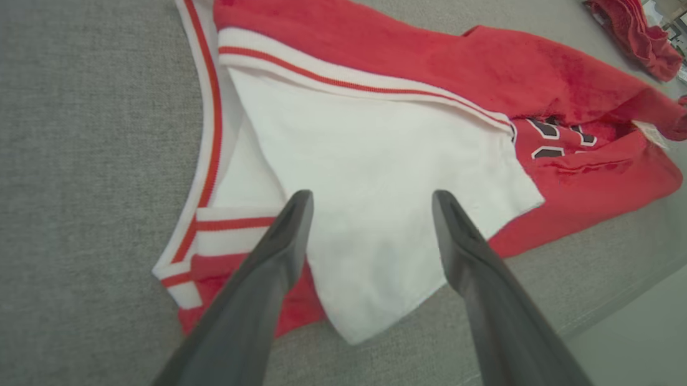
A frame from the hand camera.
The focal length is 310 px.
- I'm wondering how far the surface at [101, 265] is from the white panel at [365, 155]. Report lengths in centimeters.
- 11.2 centimeters
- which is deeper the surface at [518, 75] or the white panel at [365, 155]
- the surface at [518, 75]
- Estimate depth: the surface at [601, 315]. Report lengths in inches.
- 8.7 inches
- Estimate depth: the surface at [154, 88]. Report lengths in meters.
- 0.137 meters
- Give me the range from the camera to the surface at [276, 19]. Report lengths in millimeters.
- 136 millimeters
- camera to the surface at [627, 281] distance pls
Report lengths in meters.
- 0.241 meters
